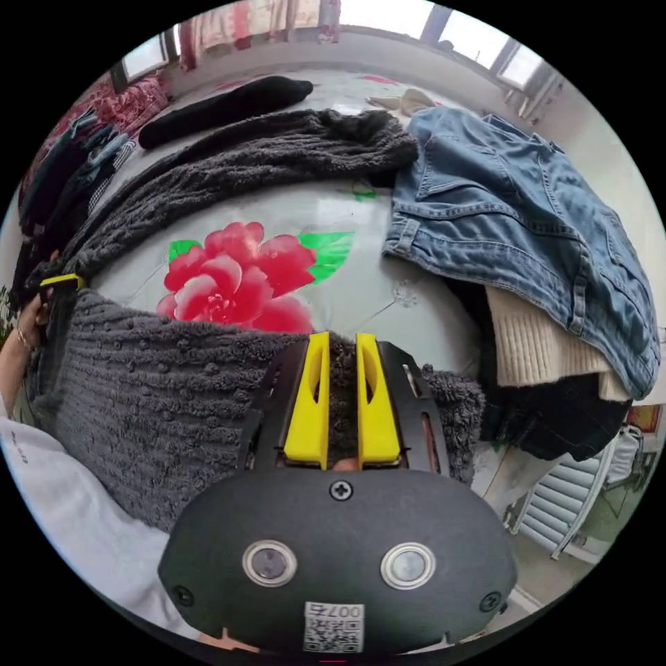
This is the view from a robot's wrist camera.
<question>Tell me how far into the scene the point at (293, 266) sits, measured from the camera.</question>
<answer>I'd estimate 19.0 centimetres.</answer>
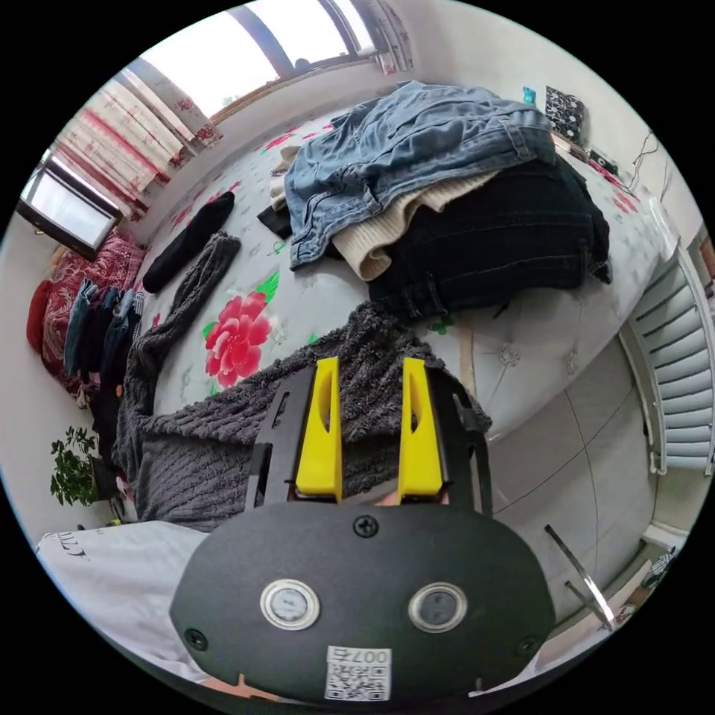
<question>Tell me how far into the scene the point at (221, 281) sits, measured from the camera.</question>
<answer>I'd estimate 44.2 centimetres.</answer>
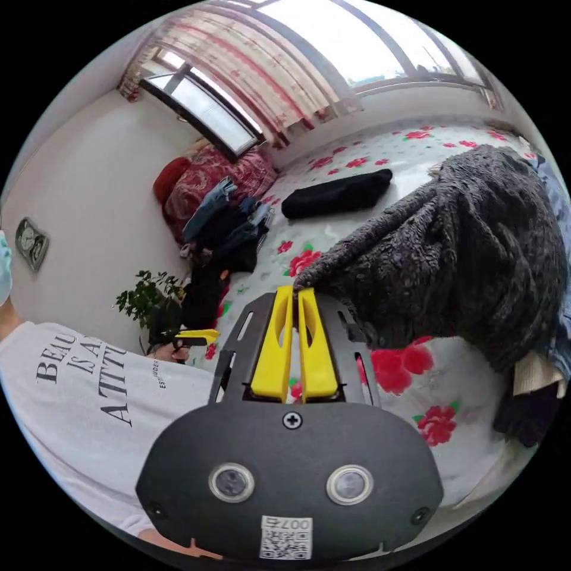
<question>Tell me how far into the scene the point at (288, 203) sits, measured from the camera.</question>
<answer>I'd estimate 76.1 centimetres.</answer>
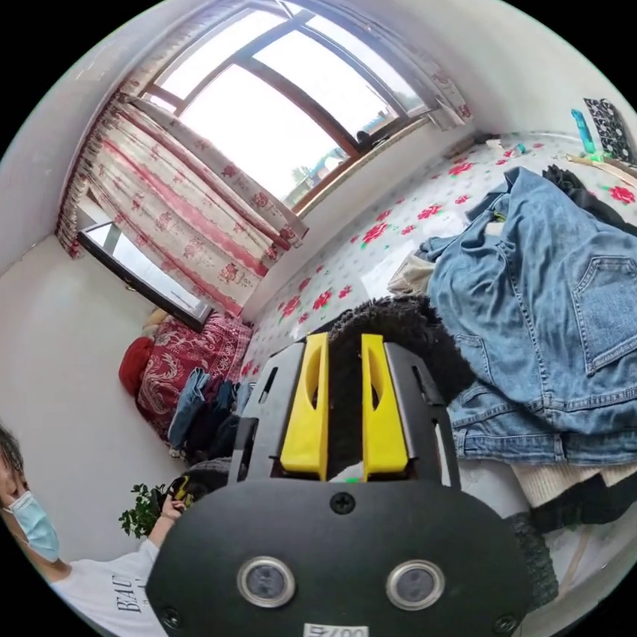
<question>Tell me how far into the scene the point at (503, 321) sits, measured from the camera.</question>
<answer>I'd estimate 27.4 centimetres.</answer>
